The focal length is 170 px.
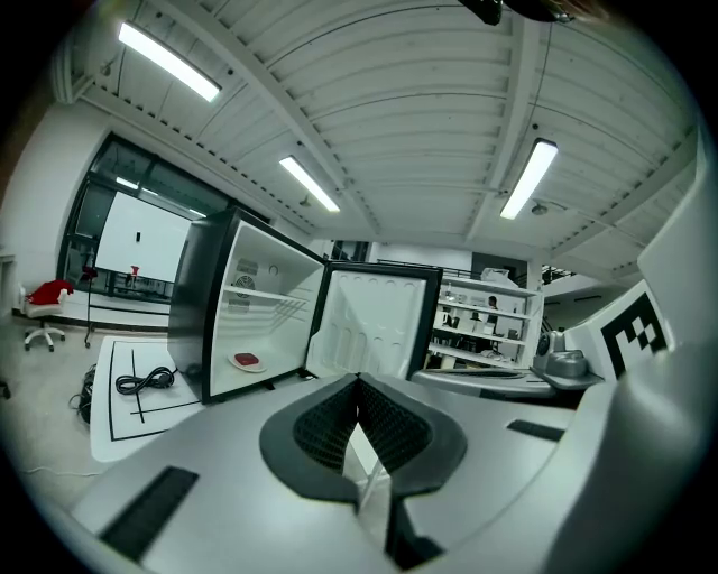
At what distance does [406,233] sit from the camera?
136.95 inches

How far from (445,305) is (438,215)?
1.562 metres

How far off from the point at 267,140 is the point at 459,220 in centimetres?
319.8

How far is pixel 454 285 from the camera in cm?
259.4

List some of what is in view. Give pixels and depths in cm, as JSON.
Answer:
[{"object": "plate", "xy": [257, 367], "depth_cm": 48.2}]

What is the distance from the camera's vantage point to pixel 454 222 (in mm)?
2723

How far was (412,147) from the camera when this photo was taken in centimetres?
151.3

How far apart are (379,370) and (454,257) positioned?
3815mm

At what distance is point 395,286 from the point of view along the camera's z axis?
50.5 centimetres

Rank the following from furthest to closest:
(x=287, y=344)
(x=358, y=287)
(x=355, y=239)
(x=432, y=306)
1. (x=355, y=239)
2. (x=287, y=344)
3. (x=358, y=287)
4. (x=432, y=306)

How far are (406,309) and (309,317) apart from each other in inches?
14.81

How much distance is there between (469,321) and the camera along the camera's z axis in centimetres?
264.0

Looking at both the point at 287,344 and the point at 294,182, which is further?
the point at 294,182

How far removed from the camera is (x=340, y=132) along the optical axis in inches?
59.06

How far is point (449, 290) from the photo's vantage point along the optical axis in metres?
2.648

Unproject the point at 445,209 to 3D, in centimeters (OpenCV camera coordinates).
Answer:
(142.1, -127.8, 244.6)

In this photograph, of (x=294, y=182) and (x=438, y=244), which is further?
(x=438, y=244)

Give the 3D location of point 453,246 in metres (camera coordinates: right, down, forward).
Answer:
(1.910, -0.830, 3.101)
